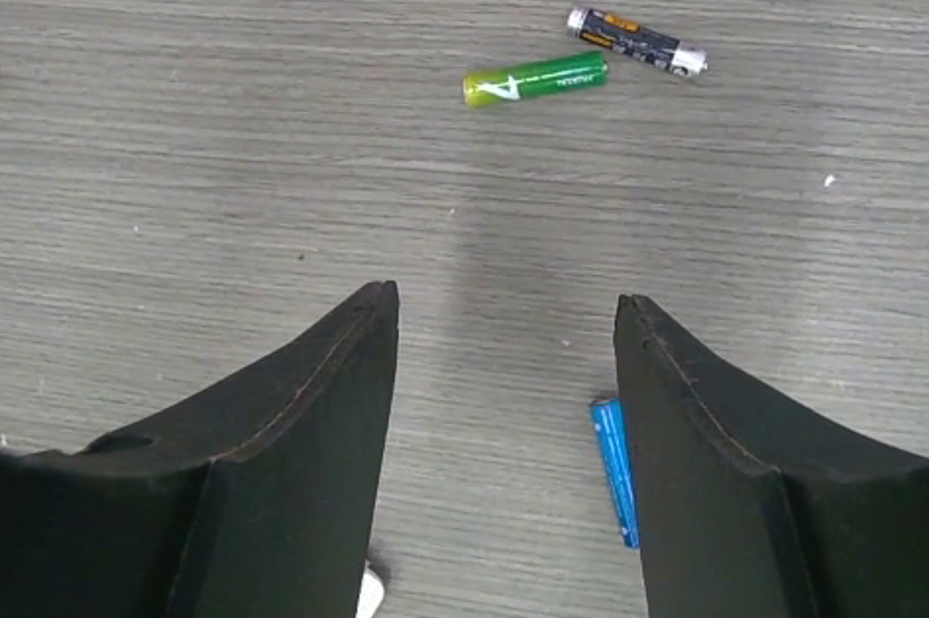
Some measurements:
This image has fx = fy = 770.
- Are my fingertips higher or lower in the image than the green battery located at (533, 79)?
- Lower
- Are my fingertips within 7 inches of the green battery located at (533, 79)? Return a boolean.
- True
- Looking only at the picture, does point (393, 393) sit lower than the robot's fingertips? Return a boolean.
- True
